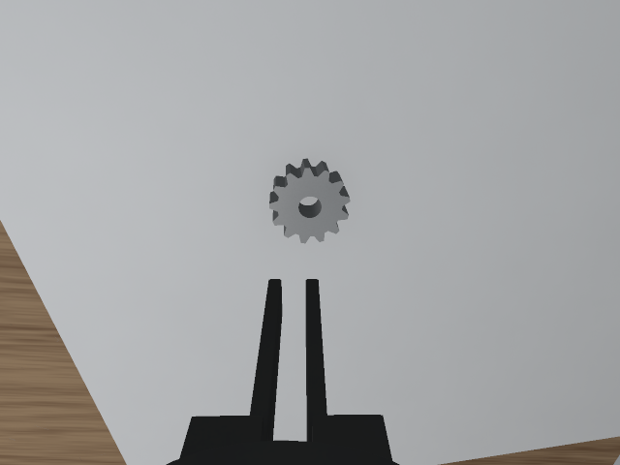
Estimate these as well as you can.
Prompt: gripper axis vs pixel (x=290, y=131): inside 0.78in? Return JSON.
Response: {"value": false}

Prompt: Looking at the gripper, is pixel (x=411, y=12) off to its left or its right? Return JSON.
Response: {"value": "right"}

Prompt: Does the end effector need a leftward or rightward shift to align with pixel (x=42, y=389)? Return JSON.
Response: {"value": "left"}

Prompt: Straight-line distance, gripper fingertips to the gear, in inches? Return JSON.
Response: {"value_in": 3.2}

